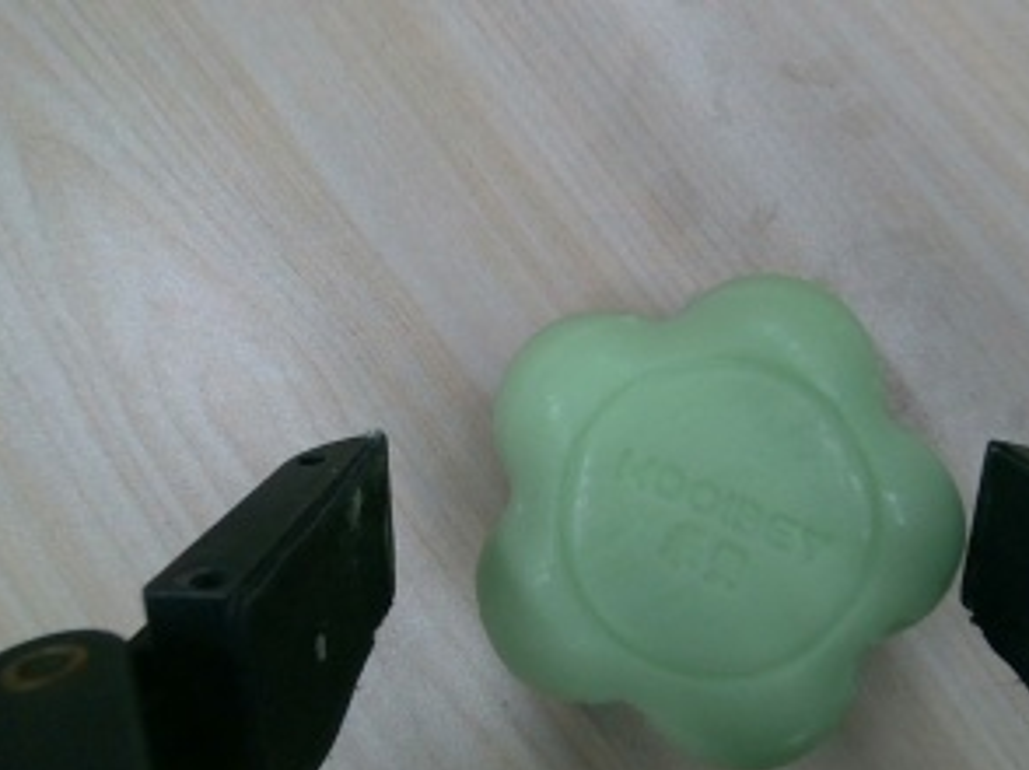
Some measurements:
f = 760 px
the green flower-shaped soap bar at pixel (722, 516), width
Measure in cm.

6.2 centimeters

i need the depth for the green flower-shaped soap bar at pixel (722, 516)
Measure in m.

0.093 meters

